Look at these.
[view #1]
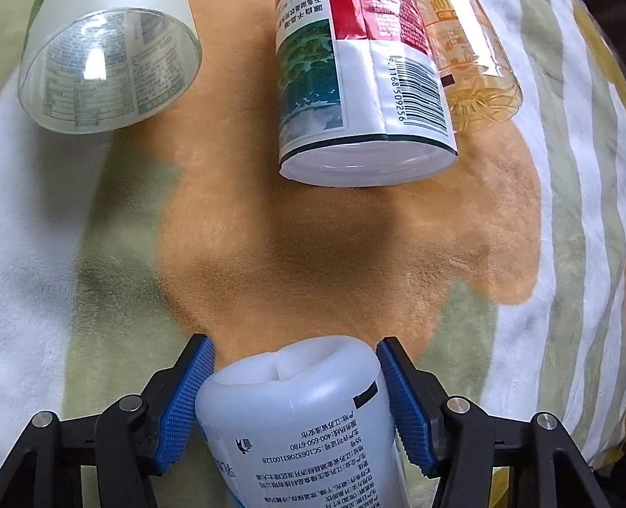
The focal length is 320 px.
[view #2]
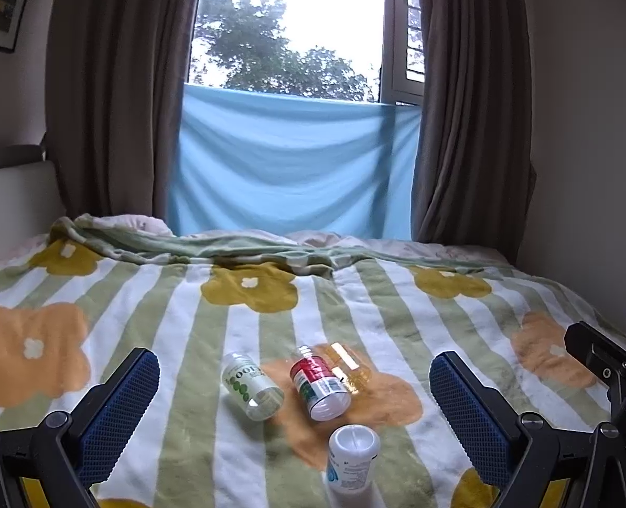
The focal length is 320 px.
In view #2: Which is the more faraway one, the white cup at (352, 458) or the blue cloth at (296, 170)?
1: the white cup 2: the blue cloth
2
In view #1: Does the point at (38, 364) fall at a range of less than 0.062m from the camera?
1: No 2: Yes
1
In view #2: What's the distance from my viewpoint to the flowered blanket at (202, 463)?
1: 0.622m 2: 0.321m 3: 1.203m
2
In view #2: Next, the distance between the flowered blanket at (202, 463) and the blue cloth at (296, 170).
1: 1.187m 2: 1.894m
1
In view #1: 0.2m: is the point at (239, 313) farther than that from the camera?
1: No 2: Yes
1
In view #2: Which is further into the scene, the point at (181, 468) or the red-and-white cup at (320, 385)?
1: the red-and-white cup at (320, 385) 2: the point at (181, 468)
1
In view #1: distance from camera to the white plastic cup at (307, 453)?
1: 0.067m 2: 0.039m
1
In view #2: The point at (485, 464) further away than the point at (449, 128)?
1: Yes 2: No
2
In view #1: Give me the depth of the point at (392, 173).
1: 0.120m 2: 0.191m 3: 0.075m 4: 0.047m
1
